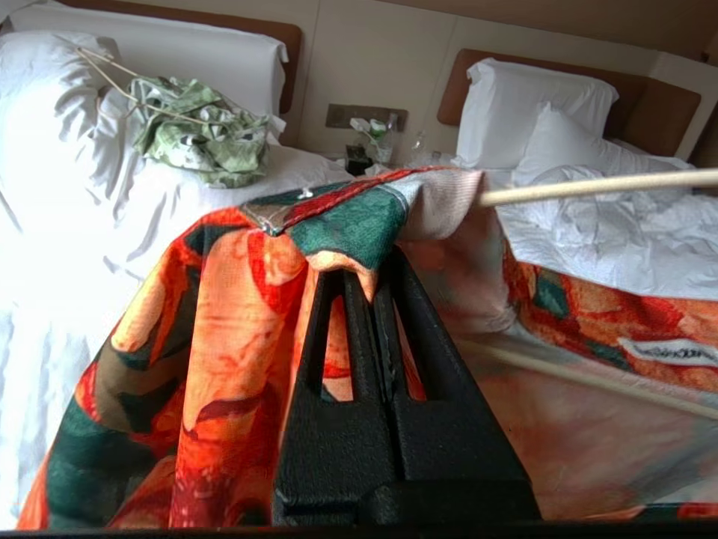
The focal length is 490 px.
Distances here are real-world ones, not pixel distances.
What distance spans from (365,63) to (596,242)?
3.223 feet

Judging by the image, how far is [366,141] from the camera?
1.914m

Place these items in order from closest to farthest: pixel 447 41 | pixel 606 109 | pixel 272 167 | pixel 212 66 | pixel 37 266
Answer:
pixel 37 266, pixel 272 167, pixel 212 66, pixel 447 41, pixel 606 109

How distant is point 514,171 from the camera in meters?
2.044

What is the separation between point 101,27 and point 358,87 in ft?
2.968

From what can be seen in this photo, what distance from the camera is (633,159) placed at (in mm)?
2021

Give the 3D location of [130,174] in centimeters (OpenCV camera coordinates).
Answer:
(-41.3, -17.2, 82.9)

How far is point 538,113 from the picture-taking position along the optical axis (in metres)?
2.009

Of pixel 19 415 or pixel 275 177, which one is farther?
pixel 275 177

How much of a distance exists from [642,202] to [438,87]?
847mm

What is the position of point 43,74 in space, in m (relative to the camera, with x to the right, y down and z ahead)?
(-0.573, -0.355, 0.820)

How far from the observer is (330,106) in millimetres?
1793

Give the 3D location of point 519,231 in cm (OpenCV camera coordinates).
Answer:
(51.6, -12.4, 161.7)

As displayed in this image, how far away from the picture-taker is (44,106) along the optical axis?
782 millimetres

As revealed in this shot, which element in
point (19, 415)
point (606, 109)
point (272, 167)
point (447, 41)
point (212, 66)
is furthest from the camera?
point (606, 109)

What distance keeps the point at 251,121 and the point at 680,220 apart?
4.284 feet

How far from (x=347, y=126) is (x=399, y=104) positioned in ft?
0.746

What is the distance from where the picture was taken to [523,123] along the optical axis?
6.552 ft

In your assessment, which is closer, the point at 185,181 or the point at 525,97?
the point at 185,181

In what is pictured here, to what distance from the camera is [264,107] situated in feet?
4.798

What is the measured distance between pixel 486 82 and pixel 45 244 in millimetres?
1631

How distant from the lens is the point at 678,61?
2262mm
